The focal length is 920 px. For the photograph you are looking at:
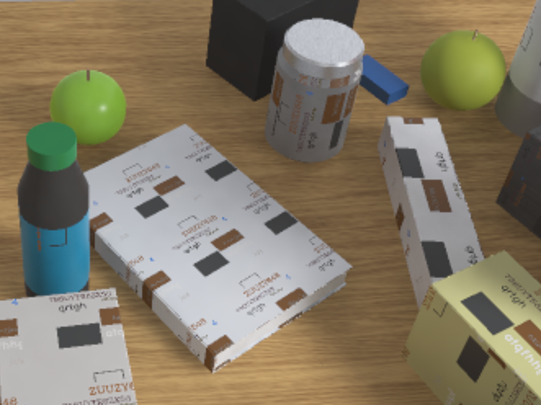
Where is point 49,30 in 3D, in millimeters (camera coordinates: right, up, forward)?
(-207, 162, 849)

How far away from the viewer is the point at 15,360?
52.4cm

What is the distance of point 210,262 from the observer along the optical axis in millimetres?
649

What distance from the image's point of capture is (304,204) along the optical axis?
0.73 m

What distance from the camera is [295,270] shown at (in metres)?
0.66

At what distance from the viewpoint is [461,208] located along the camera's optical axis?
70.3 cm

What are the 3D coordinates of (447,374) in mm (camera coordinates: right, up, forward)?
(111, -110, 605)

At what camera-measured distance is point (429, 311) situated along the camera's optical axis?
0.60 metres

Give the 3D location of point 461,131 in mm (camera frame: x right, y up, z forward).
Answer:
(164, 62, 823)

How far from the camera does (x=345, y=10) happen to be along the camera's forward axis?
0.83m

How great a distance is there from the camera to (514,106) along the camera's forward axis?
818 millimetres

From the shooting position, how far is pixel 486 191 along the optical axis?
2.532 ft
